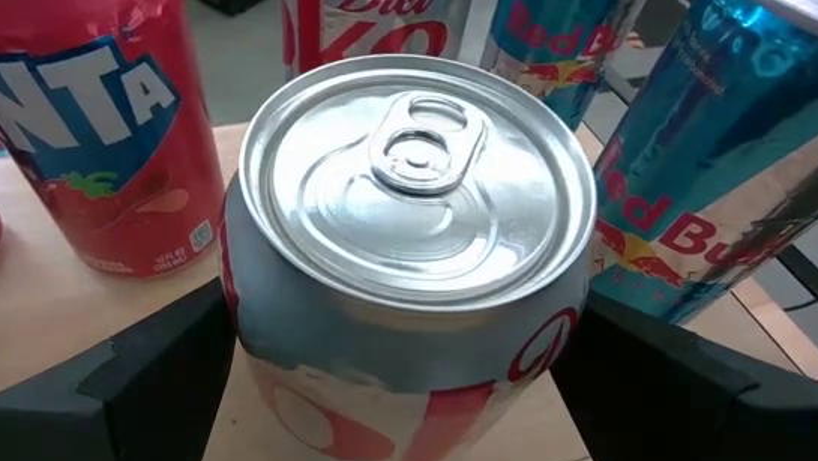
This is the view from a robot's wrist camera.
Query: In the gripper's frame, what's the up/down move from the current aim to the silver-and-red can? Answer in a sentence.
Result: Shift 1.0 inches up to line up.
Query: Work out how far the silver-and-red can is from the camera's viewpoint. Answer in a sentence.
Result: It's roughly 2.9 inches from the lens.
